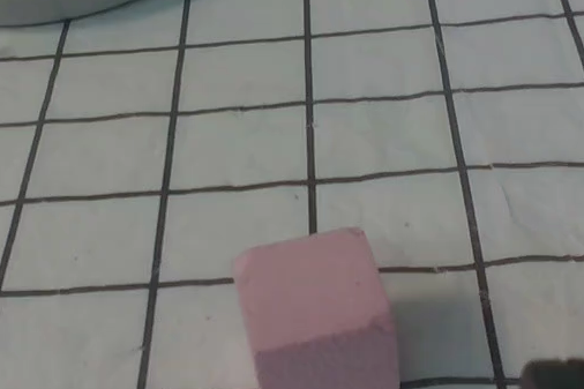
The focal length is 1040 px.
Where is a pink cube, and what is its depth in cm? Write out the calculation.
Pixel: (320, 328)
Edges: (249, 344), (392, 312)
Apparent size = sqrt((392 - 249)^2 + (344 - 312)^2) = 147 px
True size ≈ 3.5 cm
Distance = focal length * true size / apparent size = 1040 * 3.5 / 147 = 24.8 cm
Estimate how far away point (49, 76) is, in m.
0.395
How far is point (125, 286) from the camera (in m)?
0.314
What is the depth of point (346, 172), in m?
0.339
